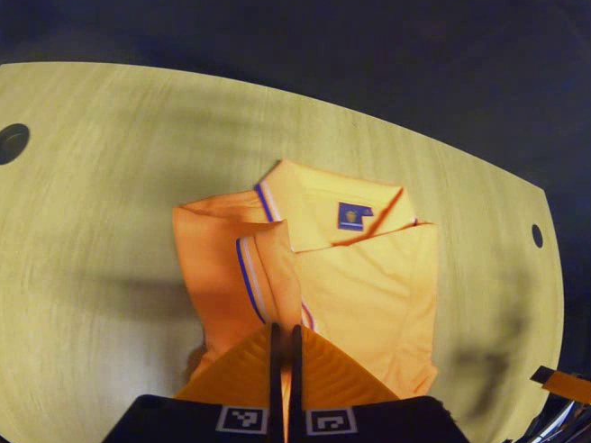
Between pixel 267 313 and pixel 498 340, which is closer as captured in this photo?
pixel 267 313

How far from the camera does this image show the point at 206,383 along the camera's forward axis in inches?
3.41

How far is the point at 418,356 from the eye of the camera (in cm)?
24.9

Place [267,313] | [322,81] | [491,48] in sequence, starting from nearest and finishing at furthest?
1. [267,313]
2. [491,48]
3. [322,81]

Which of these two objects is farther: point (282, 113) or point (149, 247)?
point (282, 113)

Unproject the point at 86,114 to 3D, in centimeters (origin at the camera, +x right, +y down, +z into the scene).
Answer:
(-21.4, -12.2, 21.8)

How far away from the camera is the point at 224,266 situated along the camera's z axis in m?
0.214

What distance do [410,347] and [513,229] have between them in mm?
315

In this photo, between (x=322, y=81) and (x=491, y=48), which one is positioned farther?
(x=322, y=81)

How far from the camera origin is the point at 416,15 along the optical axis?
0.161 m

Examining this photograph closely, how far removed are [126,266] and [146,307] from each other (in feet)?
0.130

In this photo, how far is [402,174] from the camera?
326 mm

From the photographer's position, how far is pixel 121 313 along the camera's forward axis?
0.185 meters

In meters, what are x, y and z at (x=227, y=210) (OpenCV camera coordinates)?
(-0.057, -0.011, 0.239)

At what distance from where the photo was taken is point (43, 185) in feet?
0.612

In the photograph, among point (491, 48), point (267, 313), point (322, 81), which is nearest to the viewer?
point (267, 313)

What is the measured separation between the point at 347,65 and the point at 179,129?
182 mm

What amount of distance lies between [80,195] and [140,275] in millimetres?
98

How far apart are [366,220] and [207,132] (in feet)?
0.607

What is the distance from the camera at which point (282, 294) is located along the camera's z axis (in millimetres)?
145

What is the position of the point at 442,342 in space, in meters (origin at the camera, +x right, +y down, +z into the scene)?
(0.167, 0.157, 0.270)

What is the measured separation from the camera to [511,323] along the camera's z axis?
0.319 meters
